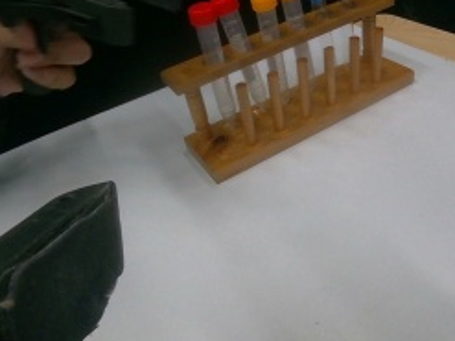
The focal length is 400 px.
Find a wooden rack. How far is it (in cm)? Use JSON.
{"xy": [233, 142], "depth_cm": 36.8}
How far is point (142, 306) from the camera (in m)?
0.267
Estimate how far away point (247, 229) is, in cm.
30.5
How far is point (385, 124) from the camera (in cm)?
38.0
